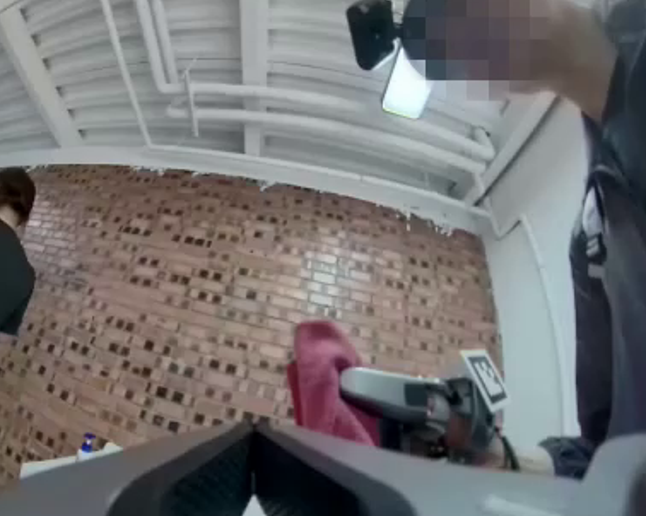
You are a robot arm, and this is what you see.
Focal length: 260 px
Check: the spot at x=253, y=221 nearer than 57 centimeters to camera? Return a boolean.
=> False
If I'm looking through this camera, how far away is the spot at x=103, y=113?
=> 155 centimeters
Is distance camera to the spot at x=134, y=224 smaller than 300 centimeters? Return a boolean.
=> True
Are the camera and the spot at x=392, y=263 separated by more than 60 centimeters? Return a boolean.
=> True
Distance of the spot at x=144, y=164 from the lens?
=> 151 centimeters
